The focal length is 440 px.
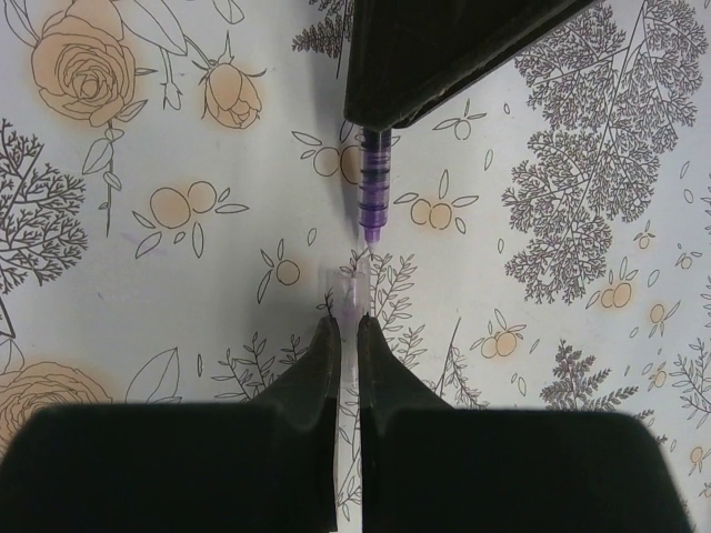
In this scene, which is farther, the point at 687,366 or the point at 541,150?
the point at 687,366

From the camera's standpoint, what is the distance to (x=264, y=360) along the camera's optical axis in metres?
0.151

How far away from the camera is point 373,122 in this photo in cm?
11.5

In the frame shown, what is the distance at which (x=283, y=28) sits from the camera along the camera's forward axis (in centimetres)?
13.4

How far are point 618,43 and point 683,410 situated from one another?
6.89 inches

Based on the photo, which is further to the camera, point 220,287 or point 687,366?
point 687,366

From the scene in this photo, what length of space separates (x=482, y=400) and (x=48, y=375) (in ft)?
0.511

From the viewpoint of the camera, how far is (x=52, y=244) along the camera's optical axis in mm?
127

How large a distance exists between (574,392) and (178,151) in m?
0.186

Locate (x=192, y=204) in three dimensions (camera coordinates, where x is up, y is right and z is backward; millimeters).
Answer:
(21, -51, -136)

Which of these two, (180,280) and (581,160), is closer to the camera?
(180,280)

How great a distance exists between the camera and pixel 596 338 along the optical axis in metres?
0.190

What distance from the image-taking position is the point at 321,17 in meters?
0.136

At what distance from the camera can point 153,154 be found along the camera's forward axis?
13.0 centimetres

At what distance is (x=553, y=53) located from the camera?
16.0 centimetres

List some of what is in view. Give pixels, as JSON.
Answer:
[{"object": "clear pen cap", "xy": [353, 291]}]

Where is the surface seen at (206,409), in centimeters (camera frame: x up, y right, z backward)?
(-1.1, -1.2, -3.4)
